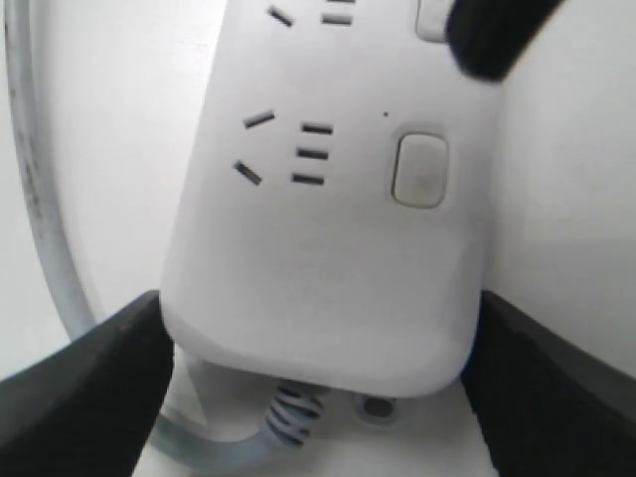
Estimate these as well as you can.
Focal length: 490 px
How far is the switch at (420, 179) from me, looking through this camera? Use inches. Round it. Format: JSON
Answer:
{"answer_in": 4}
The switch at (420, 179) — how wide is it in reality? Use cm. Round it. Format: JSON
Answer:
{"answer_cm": 1}
